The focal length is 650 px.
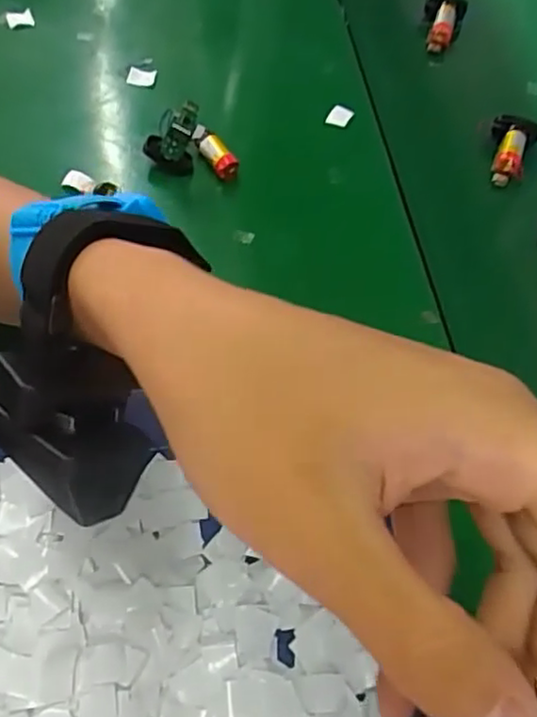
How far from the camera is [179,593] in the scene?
29.7 centimetres

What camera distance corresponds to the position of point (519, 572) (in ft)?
0.535

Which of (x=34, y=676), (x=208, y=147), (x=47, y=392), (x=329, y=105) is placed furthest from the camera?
(x=329, y=105)

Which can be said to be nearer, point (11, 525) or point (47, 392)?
point (47, 392)

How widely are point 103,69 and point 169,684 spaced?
413mm

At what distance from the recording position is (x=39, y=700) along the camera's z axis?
27.1 cm

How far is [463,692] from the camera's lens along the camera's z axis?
12.2 cm

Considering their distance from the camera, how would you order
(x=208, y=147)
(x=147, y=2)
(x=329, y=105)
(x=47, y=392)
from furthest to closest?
(x=147, y=2), (x=329, y=105), (x=208, y=147), (x=47, y=392)

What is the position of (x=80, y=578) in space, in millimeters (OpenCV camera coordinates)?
(-86, 101, 297)

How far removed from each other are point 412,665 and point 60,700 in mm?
205

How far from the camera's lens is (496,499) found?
136 millimetres

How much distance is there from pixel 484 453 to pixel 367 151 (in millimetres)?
370

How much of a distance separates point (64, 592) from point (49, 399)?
137mm

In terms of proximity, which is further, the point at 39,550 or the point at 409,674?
the point at 39,550

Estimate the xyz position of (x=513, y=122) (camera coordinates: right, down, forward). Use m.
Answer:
(0.173, -0.167, 0.456)

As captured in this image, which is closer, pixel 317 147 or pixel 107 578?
pixel 107 578

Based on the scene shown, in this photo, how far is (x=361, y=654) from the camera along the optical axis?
29.4 cm

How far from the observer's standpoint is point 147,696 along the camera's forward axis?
27.5 cm

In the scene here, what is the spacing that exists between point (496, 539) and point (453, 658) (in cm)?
5.1

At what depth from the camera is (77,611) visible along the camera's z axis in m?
0.290

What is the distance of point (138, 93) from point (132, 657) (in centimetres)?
38.1

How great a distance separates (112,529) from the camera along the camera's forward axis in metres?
0.311

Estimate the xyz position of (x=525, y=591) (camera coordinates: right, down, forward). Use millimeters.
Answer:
(64, 58, 161)
